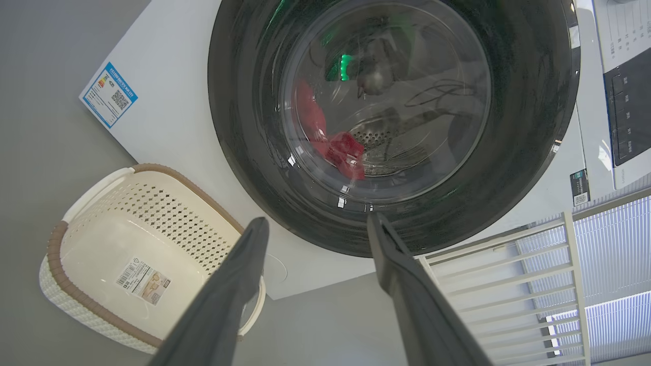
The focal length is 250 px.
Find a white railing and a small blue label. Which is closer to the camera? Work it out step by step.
White railing: pixel (478, 272), depth ≈ 141.3 cm
Small blue label: pixel (109, 98), depth ≈ 39.1 cm
Comparison: 39.1 < 141.3
Answer: small blue label
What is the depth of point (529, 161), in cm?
32.3
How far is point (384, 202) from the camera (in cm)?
40.8
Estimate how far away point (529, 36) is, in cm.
26.2
